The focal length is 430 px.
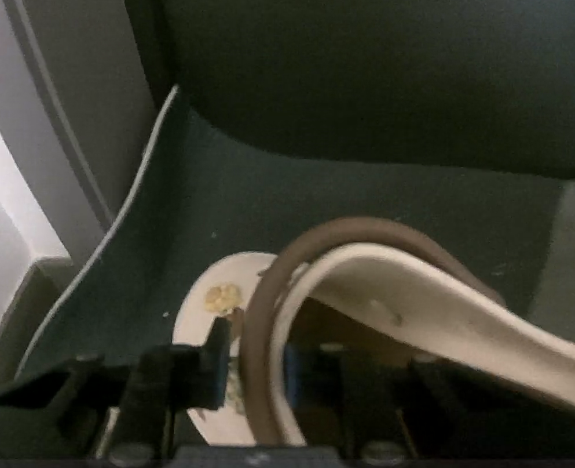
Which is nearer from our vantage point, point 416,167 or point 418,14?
point 418,14

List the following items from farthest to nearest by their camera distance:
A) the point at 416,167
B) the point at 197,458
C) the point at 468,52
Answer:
1. the point at 416,167
2. the point at 468,52
3. the point at 197,458

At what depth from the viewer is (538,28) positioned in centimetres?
37.9

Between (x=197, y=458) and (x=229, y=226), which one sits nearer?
(x=197, y=458)

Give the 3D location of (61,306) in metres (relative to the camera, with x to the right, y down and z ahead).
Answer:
(-0.215, 0.070, 0.371)

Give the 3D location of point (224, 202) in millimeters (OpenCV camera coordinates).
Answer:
(-70, -36, 483)

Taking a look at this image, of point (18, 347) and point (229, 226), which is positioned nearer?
point (18, 347)

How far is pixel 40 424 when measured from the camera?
62mm

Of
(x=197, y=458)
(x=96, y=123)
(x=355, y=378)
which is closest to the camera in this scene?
(x=197, y=458)

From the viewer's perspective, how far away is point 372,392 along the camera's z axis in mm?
82

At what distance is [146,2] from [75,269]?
0.927 feet

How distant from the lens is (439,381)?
8.4 centimetres

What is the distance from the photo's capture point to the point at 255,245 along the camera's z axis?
451 mm

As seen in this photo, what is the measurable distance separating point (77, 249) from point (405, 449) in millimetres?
401

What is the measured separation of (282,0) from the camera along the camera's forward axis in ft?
1.341

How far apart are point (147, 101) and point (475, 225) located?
0.374 metres

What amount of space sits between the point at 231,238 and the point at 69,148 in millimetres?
199

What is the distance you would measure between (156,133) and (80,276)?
15.5 centimetres

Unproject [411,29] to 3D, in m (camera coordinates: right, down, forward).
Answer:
(0.135, -0.216, 0.412)

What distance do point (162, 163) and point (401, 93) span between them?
277mm

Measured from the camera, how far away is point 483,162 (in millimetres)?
516

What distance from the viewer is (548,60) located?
0.402 m

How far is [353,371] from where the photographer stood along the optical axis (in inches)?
3.60
